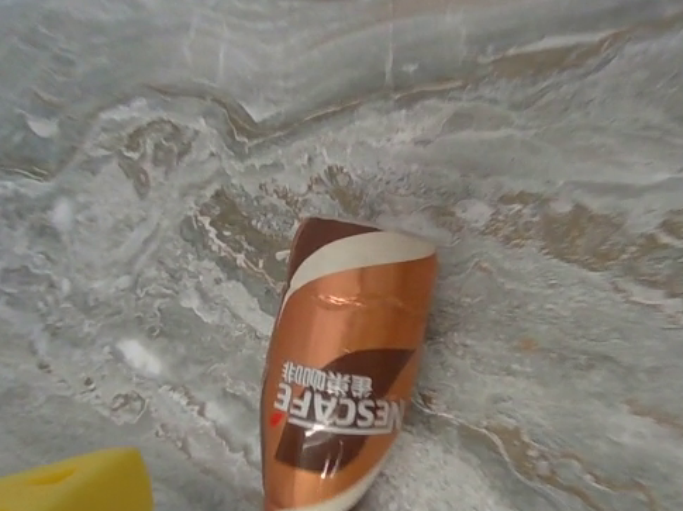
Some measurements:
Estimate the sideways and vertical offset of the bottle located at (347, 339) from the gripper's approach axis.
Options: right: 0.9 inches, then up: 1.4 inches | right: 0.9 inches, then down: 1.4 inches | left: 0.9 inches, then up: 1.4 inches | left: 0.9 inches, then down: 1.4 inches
left: 0.9 inches, then down: 1.4 inches
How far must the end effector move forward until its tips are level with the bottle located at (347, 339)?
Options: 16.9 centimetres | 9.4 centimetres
9.4 centimetres
